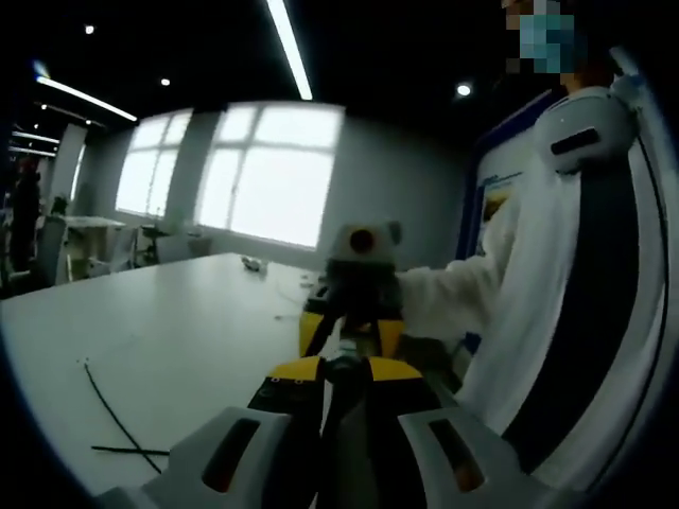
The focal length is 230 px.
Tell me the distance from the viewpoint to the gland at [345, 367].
approx. 3.9 inches
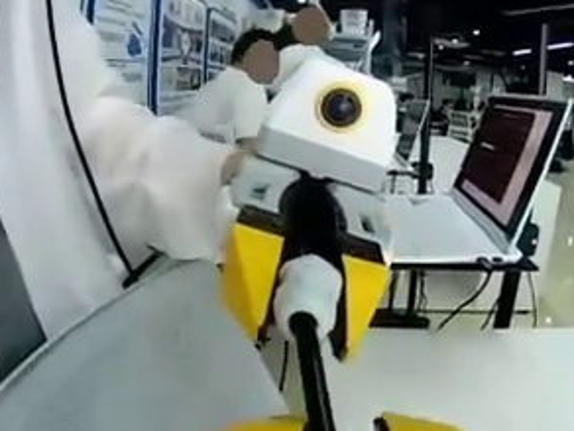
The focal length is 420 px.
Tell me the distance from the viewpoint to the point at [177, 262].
approx. 13.1 inches
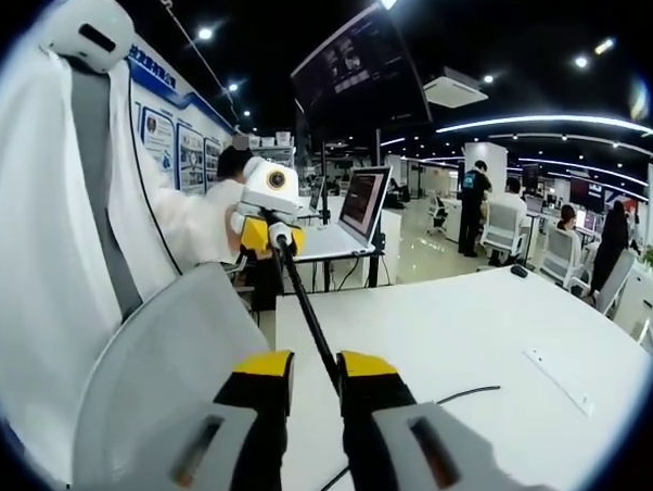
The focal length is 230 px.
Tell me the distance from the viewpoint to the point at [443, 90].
approx. 90.8 inches
